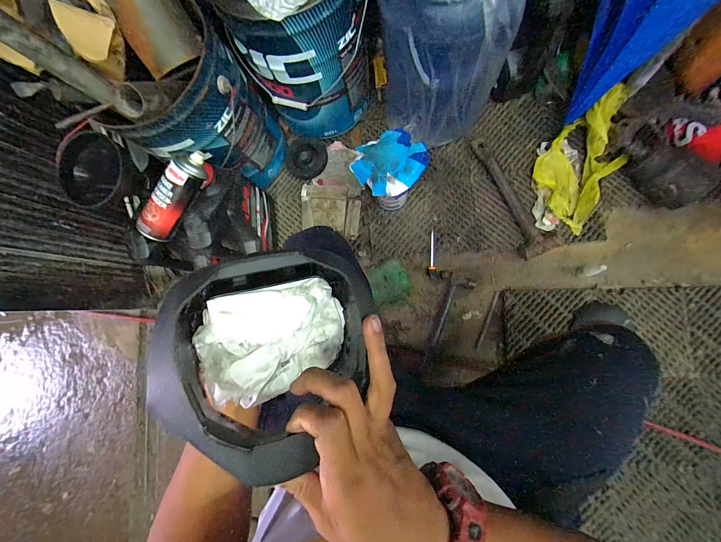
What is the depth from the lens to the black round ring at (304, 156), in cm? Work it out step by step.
Opposite edges: (305, 136), (305, 181)
Real span across the view ≈ 12.7 cm
Span in pixels = 181 - 136 = 45 px
Focal length ≈ 310 px
Depth = focal length × real span / span in pixels = 310 × 12.7 / 45 = 87.5 cm
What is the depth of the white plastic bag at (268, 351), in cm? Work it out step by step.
Opposite edges: (197, 355), (345, 323)
Real span across the view ≈ 13.8 cm
Span in pixels = √((345 - 197)² + (355 - 323)²) = 151 px
Depth = focal length × real span / span in pixels = 310 × 13.8 / 151 = 28.3 cm
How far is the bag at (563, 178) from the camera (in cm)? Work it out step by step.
Opposite edges: (625, 85), (542, 216)
Real span across the view ≈ 37.3 cm
Span in pixels = √((625 - 542)² + (216 - 85)²) = 155 px
Depth = focal length × real span / span in pixels = 310 × 37.3 / 155 = 74.6 cm
